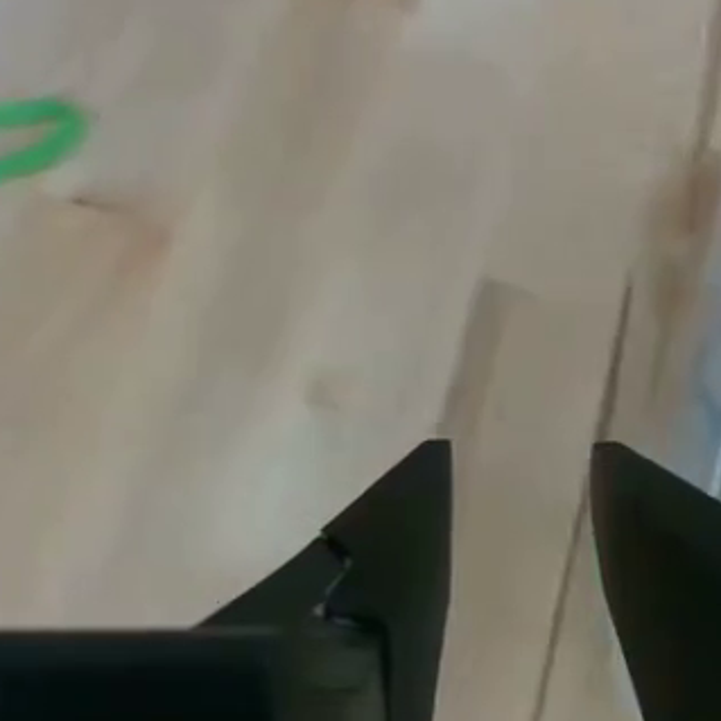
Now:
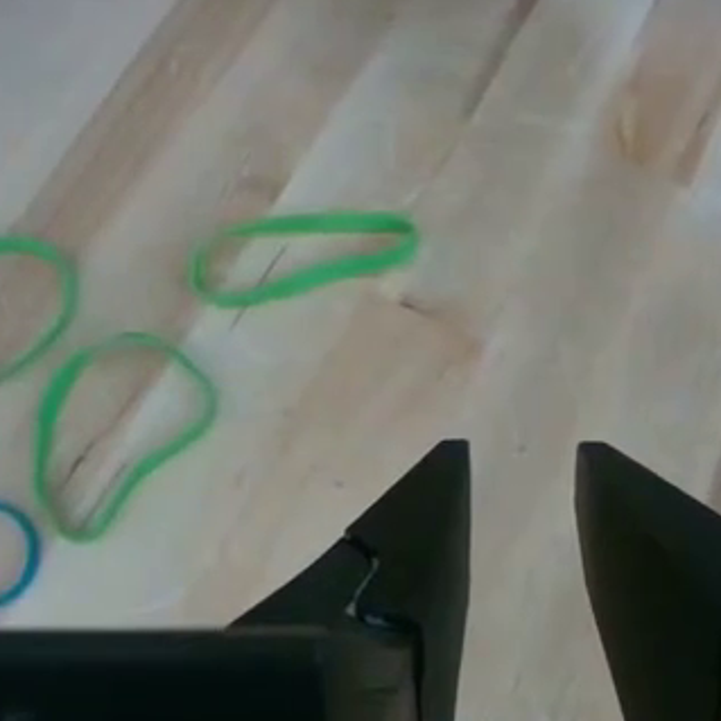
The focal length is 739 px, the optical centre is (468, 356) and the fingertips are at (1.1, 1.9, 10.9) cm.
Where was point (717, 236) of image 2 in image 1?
[451, 64]
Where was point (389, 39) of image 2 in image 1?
out of view
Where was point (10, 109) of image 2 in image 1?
out of view
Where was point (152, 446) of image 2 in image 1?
out of view
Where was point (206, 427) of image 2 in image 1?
out of view
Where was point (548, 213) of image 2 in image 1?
[242, 70]
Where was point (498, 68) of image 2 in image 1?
out of view
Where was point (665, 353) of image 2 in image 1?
[394, 211]
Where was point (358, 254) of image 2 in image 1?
[13, 151]
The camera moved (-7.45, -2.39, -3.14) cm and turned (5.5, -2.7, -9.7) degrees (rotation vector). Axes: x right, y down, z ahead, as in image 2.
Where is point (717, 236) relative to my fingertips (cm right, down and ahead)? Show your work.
In image 1: (451, 64)
Lens distortion: small
With the camera's turn undone = (451, 64) rotated by (-5.5, 2.7, 9.7) degrees = (528, 147)
Disparity in x = 528 − 717 = -189 px
Pixels from centre = 528 − 468 = 60 px
Depth = (focal length × move right − pixels from centre × move ahead) ÷ disparity = (739 × (-7.45) − 60 × (-3.14)) ÷ (-189) = (-5505.55 − (-188.4)) ÷ (-189) = -5317.15 ÷ (-189) = 28.1 cm
Right of the camera = (x − centre x) × depth ÷ focal length = (717 − 468) × 28.1 ÷ 739 = 9.5 cm
Down from the camera = (y − centre y) × depth ÷ focal length = (236 − 356) × 28.1 ÷ 739 = -4.6 cm
From the fingertips = (right, down, depth) − fingertips = (9.5, -4.6, 28.1) − (1.1, 1.9, 10.9) = (8.4, -6.5, 17.2) cm
Between the fingers? no
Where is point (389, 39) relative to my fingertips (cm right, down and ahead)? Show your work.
In image 1: out of view, so can't triangulate
Depth ≈ 28.9 cm
Right of the camera = (x − centre x) × depth ÷ focal length = (389 − 468) × 28.9 ÷ 739 = -3.1 cm
Down from the camera = (y − centre y) × depth ÷ focal length = (39 − 356) × 28.9 ÷ 739 = -12.4 cm
From the fingertips = (right, down, depth) − fingertips = (-3.1, -12.4, 28.9) − (1.1, 1.9, 10.9) = (-4.2, -14.3, 18.0) cm
Between the fingers? no
